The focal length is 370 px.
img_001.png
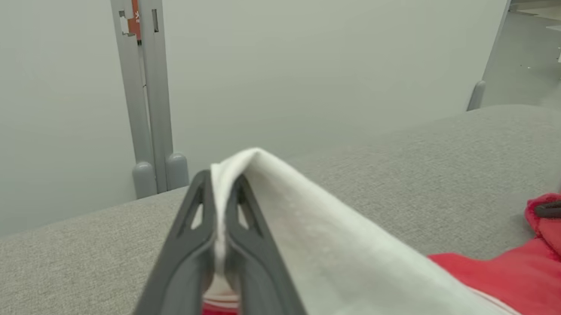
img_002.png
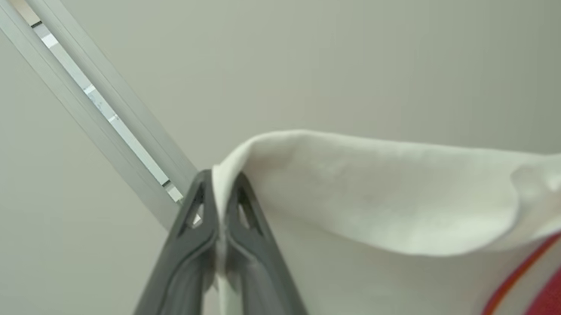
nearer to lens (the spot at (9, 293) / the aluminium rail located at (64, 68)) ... the spot at (9, 293)
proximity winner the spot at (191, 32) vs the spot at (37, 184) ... the spot at (37, 184)
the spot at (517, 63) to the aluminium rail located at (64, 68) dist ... 761 mm
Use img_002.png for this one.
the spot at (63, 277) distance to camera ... 386 mm
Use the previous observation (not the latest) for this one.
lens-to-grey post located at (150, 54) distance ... 573 mm
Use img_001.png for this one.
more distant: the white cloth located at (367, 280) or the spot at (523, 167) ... the spot at (523, 167)
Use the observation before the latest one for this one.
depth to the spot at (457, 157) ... 455 mm
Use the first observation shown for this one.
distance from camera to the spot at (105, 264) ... 264 mm
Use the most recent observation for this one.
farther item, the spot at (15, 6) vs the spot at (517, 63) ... the spot at (517, 63)
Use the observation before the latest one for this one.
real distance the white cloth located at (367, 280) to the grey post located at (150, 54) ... 558 mm
